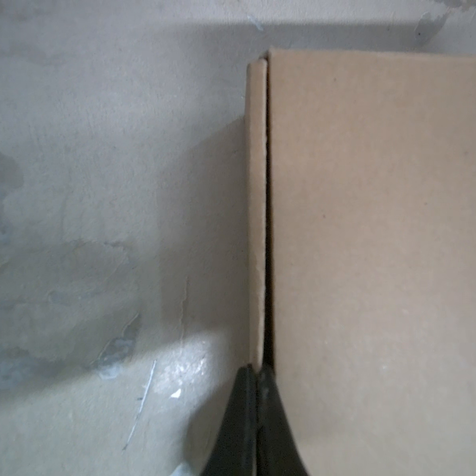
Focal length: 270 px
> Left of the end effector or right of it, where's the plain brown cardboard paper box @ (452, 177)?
right
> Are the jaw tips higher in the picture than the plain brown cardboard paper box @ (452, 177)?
no
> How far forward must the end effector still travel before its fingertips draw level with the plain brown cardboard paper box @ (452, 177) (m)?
0.032
